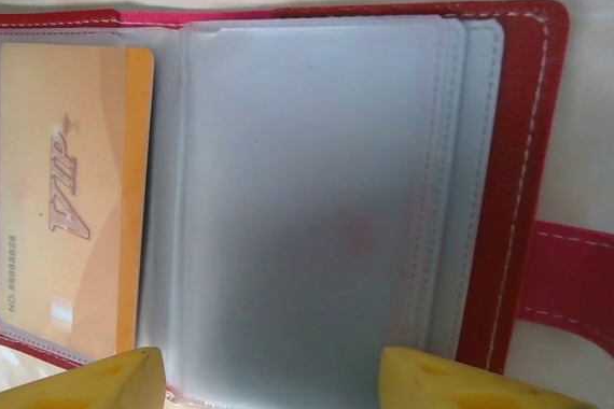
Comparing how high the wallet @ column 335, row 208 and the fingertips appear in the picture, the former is higher.
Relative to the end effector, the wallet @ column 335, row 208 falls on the right.
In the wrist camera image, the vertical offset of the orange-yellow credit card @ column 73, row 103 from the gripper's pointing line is 4.8cm up.
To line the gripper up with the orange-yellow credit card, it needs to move 5.3cm to the left.
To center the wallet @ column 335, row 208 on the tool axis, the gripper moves 1.4cm to the right and 3.2cm up.
